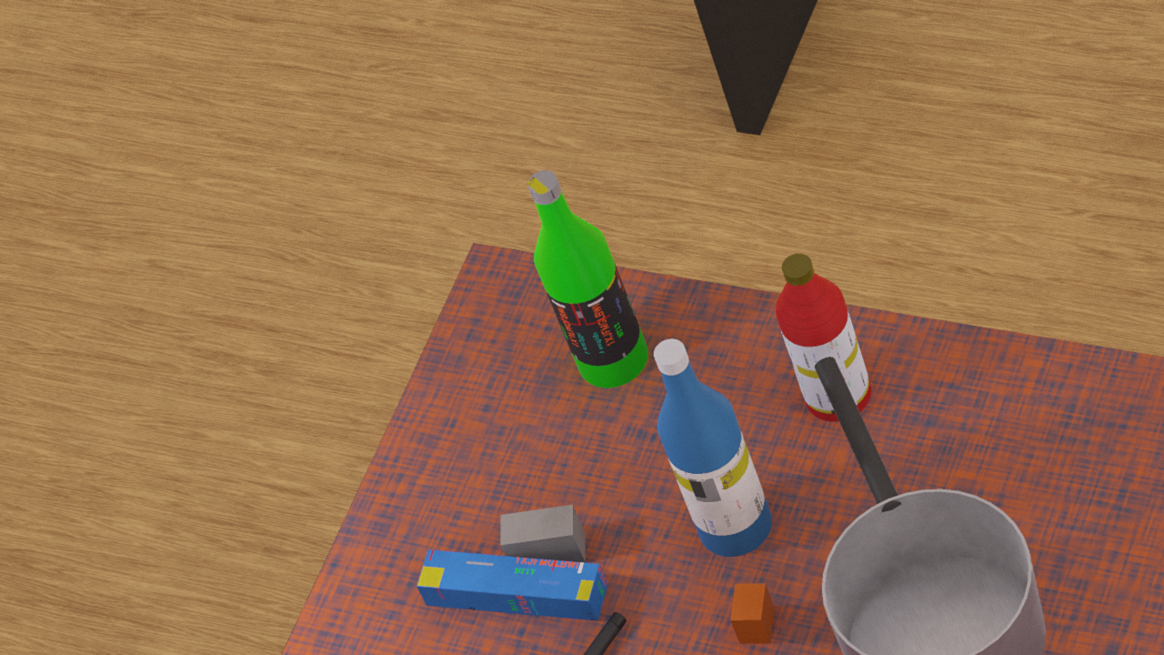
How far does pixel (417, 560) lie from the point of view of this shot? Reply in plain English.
Looks like 3.77 m.

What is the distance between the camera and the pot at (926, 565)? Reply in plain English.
It's 3.62 m away.

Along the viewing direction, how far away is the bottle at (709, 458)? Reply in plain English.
The depth is 3.55 m.

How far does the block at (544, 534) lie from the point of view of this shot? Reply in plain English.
Looks like 3.69 m.

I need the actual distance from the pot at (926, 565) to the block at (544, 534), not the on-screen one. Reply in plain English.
Around 0.38 m, point to point.

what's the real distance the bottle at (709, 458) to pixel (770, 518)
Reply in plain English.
That's roughly 0.17 m.

